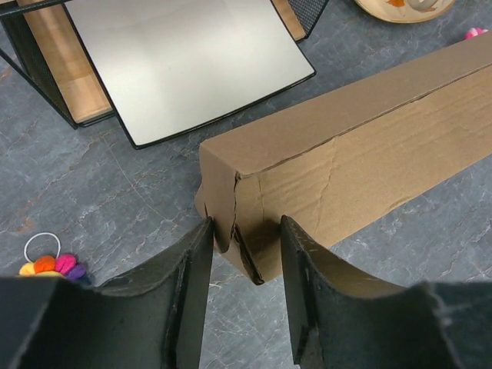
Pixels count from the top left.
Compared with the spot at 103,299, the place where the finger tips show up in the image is higher.
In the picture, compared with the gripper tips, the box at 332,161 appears higher.
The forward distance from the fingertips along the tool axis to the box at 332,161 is 2.8 centimeters.
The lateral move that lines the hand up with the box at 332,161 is 4.4 centimeters right.
